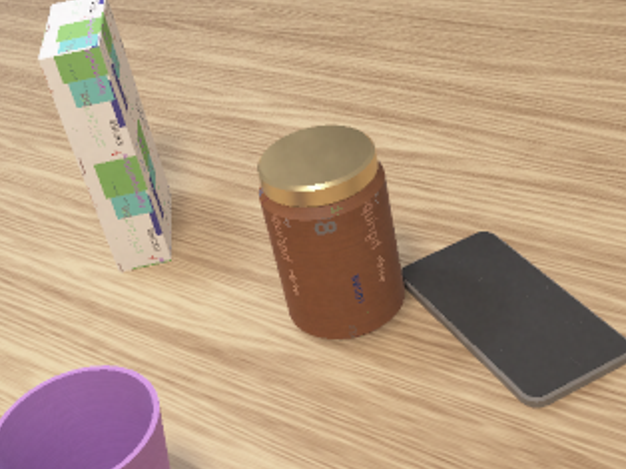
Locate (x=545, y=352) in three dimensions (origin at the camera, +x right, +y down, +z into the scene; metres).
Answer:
(0.136, 0.069, 0.594)

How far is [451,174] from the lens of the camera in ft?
2.56

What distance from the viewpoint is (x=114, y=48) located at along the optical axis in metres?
0.71

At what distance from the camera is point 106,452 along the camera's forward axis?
0.56 meters

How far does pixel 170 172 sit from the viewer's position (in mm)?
862

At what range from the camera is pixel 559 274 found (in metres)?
0.66

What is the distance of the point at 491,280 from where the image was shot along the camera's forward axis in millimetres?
656

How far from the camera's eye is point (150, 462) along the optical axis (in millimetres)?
493

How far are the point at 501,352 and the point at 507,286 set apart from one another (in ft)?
0.20

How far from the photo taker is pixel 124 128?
2.265 ft

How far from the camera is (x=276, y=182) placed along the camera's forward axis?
0.59 meters

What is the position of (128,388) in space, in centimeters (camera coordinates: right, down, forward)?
(-9.6, 8.0, 53.4)

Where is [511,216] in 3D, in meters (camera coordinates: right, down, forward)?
(0.140, -0.013, 0.722)
